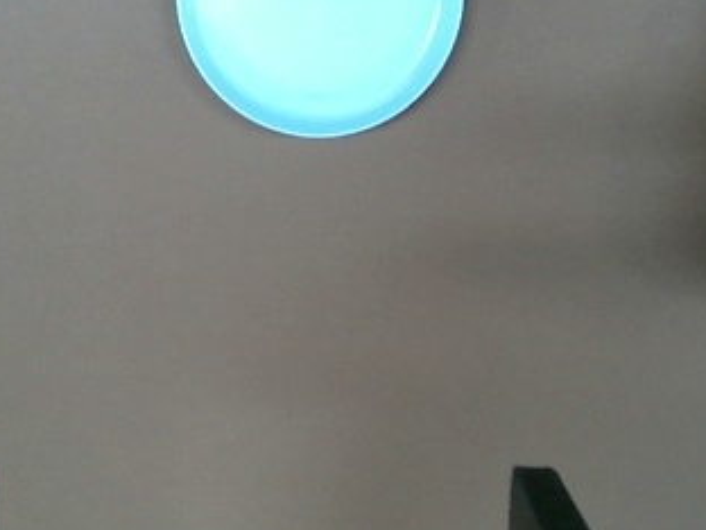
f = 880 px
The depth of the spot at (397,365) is 64.5 centimetres.
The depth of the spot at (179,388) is 64.9 centimetres.
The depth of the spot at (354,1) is 56.3 centimetres.
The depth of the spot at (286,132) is 57.9 centimetres.
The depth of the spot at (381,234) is 61.7 centimetres.
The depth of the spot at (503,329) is 63.8 centimetres.
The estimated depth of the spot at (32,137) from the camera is 59.5 centimetres.
